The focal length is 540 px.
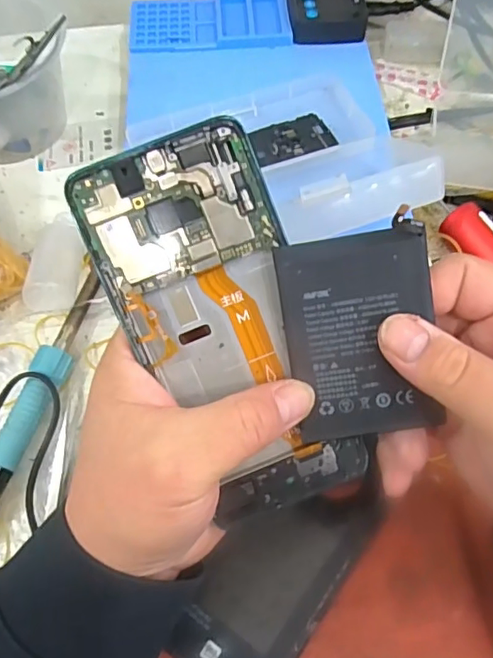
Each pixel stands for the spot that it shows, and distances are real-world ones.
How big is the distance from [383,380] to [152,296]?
10.2 centimetres

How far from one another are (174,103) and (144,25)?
4.25 inches

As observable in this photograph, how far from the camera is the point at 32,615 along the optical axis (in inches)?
8.79

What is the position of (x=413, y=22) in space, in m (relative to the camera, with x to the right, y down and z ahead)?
(0.158, -0.291, 0.510)

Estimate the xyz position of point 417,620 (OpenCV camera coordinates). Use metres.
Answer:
(0.089, 0.152, 0.281)

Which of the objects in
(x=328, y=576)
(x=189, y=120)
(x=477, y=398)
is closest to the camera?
(x=477, y=398)

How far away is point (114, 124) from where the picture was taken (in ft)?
1.651

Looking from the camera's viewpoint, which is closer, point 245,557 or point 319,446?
point 319,446

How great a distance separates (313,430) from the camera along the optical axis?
0.234 meters

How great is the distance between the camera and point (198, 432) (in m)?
0.203

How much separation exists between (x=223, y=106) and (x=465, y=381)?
0.347m

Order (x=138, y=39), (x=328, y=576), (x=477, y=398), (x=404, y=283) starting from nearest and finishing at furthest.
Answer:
(x=477, y=398) < (x=404, y=283) < (x=328, y=576) < (x=138, y=39)

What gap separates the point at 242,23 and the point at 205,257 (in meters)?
0.392

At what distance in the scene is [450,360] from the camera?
20.1 cm

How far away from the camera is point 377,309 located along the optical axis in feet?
0.718

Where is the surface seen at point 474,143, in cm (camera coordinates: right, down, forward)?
(19.5, -15.9, 45.9)

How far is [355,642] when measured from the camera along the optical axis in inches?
10.93

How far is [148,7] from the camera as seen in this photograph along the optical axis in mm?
522

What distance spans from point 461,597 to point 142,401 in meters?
0.203

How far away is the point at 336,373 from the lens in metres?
0.225

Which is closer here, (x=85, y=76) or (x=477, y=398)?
(x=477, y=398)

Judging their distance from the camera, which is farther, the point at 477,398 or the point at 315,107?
the point at 315,107

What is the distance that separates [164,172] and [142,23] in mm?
379
